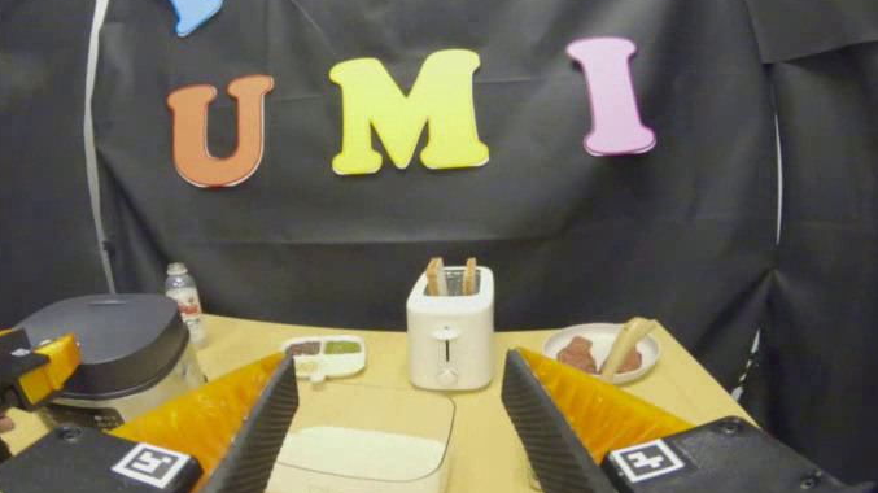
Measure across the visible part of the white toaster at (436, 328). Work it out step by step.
Actual span ≈ 12.2 cm
Edge pixels: (407, 328), (492, 328)
Apparent span = 492 - 407 = 85 px
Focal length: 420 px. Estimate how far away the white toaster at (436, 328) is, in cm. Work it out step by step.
Distance = focal length × actual span / apparent span = 420 × 12.2 / 85 = 60.3 cm
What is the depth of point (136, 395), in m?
0.33
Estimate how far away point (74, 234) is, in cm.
96.3
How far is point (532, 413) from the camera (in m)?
0.11
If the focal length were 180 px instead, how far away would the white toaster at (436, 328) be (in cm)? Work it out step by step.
Distance = focal length × actual span / apparent span = 180 × 12.2 / 85 = 25.8 cm
